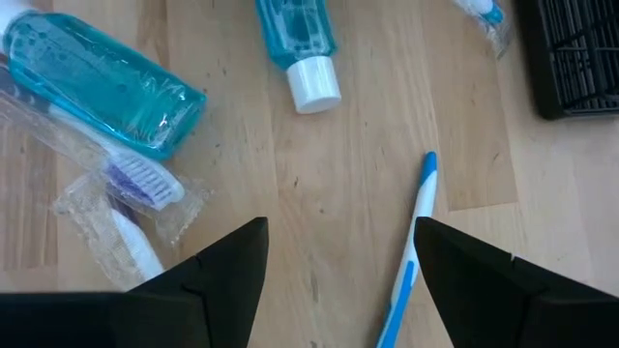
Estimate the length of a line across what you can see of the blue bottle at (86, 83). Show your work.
True size ≈ 3.6 cm
Opposite edges: (70, 112), (112, 38)
Apparent size = √((112 − 70)² + (112 − 38)²) = 85 px
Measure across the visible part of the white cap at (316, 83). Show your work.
True size ≈ 2.1 cm
Opposite edges: (291, 90), (336, 79)
Apparent size = √((336 − 291)² + (90 − 79)²) = 46 px
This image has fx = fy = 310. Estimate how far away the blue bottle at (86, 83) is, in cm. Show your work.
Distance = focal length × true size ÷ apparent size = 310 × 3.6 ÷ 85 = 13.1 cm
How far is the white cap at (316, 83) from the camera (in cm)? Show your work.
Distance = focal length × true size ÷ apparent size = 310 × 2.1 ÷ 46 = 14.2 cm
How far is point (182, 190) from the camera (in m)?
0.14
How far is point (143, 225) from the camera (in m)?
0.14
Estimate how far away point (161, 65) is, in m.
0.15
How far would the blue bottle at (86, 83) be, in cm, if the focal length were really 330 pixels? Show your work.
Distance = focal length × true size ÷ apparent size = 330 × 3.6 ÷ 85 = 14.0 cm
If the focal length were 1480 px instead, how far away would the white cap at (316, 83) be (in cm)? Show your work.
Distance = focal length × true size ÷ apparent size = 1480 × 2.1 ÷ 46 = 67.6 cm
